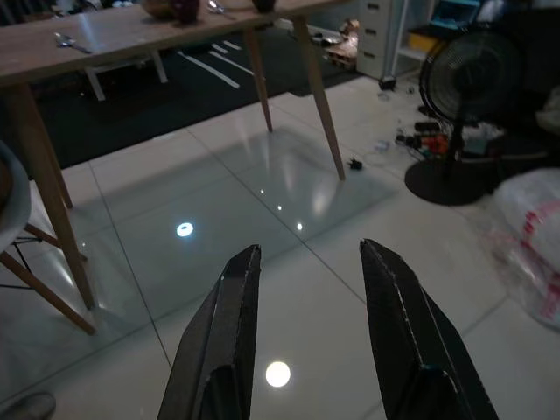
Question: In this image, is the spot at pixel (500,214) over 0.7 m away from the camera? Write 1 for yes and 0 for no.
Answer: 1

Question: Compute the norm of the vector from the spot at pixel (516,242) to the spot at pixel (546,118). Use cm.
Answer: roughly 40.2 cm

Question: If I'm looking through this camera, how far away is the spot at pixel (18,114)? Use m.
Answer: roughly 0.884 m

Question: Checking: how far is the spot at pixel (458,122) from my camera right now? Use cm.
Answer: roughly 126.3 cm

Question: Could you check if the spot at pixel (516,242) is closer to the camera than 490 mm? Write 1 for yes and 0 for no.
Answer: 0

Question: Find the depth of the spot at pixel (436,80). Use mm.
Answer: roughly 1226 mm

